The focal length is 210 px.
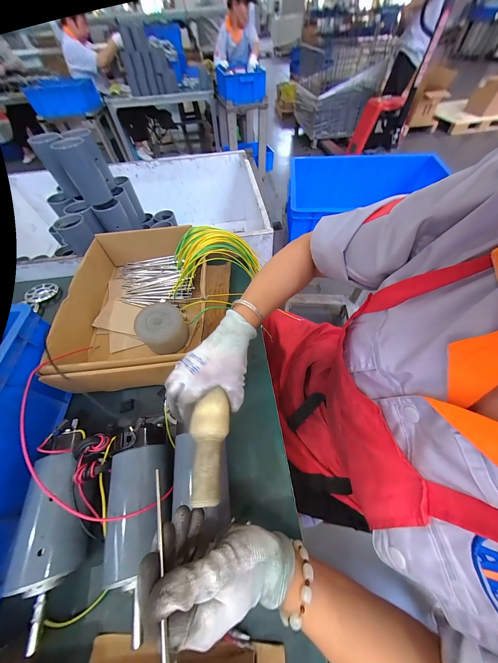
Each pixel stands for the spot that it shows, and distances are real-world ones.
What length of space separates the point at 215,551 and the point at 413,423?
0.21m

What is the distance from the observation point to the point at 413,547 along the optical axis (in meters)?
0.18

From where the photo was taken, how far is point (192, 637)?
0.527 feet

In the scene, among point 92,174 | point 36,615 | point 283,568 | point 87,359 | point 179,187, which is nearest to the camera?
point 283,568

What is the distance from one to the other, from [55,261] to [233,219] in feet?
2.67

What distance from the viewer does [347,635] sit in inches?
7.32

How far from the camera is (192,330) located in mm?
450

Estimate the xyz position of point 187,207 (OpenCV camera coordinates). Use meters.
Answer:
(-0.312, -0.626, 1.060)

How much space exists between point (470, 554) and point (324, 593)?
0.452 feet

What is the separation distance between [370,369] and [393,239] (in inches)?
5.45

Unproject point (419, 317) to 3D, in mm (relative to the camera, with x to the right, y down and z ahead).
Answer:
(158, -13, 194)

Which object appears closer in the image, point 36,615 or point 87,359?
point 36,615

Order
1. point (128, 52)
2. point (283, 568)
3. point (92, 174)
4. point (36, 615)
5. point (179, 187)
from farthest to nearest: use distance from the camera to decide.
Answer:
point (128, 52) > point (179, 187) > point (92, 174) > point (36, 615) > point (283, 568)

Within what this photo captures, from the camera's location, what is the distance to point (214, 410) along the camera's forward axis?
26.0cm

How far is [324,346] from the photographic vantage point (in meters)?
0.50

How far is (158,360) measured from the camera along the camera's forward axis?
1.115ft

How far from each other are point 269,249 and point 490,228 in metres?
0.52

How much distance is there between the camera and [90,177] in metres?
0.56

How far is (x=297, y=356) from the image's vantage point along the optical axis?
0.53 metres

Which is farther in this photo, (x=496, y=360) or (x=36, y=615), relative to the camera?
(x=36, y=615)

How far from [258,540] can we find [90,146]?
0.88 m

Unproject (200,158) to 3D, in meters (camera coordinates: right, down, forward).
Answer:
(-0.208, -0.737, 0.896)

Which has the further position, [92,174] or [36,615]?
[92,174]
